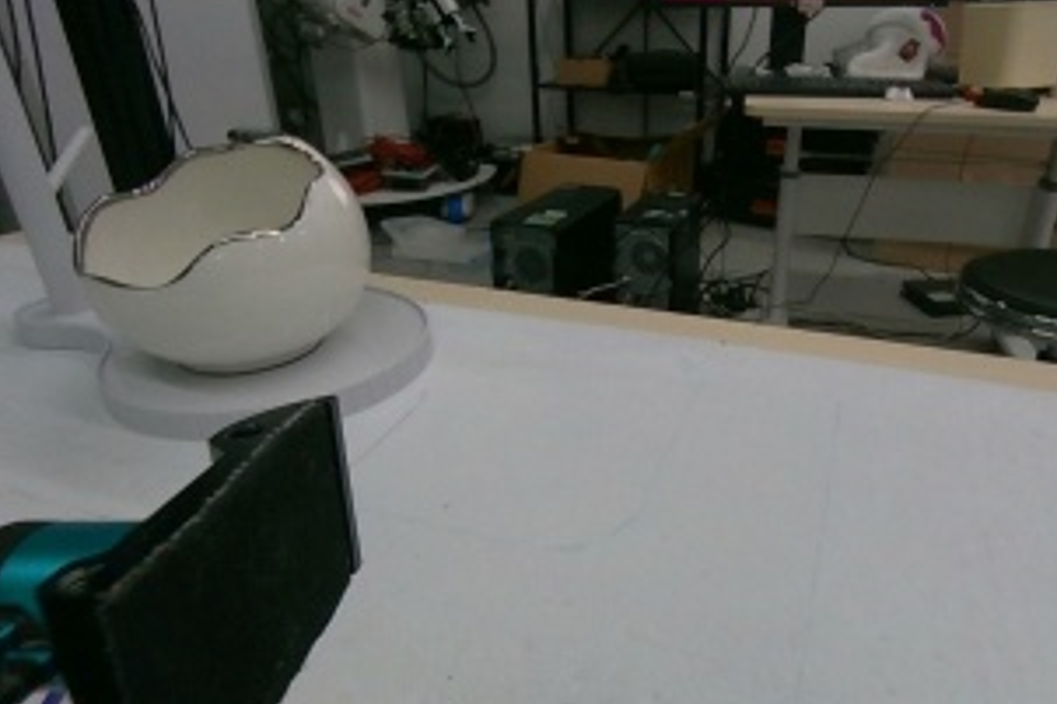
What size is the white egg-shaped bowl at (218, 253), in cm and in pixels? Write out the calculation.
Real span ≈ 12.5 cm
Edges: (107, 323), (354, 199)
Span in pixels = √((354 − 107)² + (323 − 199)²) = 276 px
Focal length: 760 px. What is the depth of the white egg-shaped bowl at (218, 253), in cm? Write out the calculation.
Depth = focal length × real span ÷ span in pixels = 760 × 12.5 ÷ 276 = 34.4 cm
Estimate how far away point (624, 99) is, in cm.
309.7
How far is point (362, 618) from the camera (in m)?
0.254
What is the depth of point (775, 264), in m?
1.831
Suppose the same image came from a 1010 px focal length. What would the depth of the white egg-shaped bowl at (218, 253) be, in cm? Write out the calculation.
Depth = focal length × real span ÷ span in pixels = 1010 × 12.5 ÷ 276 = 45.7 cm
